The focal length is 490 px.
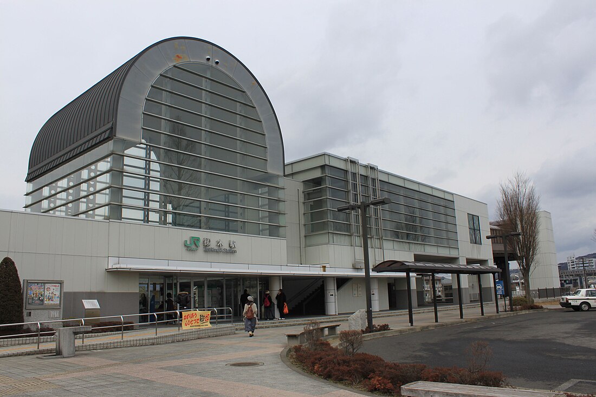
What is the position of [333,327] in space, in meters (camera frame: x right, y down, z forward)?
(1.40, 5.09, 19.20)

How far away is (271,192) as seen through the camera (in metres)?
34.7

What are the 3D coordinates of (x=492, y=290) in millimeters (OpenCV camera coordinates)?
(24087, 11422, 60531)

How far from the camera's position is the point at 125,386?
31.6 feet

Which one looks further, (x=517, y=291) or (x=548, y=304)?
(x=517, y=291)

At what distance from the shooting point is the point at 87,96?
31031 mm

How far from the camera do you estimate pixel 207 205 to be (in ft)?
98.0

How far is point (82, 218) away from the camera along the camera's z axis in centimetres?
2400

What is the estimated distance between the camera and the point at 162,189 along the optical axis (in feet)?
91.5

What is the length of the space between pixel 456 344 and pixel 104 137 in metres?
20.8

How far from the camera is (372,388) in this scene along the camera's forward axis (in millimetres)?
8938

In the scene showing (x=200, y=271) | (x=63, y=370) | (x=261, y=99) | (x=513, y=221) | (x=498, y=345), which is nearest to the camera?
(x=63, y=370)

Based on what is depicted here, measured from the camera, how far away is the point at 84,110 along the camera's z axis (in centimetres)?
3005

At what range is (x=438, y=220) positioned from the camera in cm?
5172

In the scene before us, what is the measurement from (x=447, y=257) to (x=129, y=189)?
1454 inches

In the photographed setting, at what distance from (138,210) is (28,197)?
1180 centimetres

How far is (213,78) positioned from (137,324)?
1790 cm

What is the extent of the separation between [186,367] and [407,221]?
3718 centimetres

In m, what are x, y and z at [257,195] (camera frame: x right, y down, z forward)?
(-2.81, -0.19, 33.56)

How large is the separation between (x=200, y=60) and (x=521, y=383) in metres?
28.2

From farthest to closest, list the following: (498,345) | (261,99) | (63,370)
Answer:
(261,99), (498,345), (63,370)

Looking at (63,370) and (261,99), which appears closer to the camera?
(63,370)
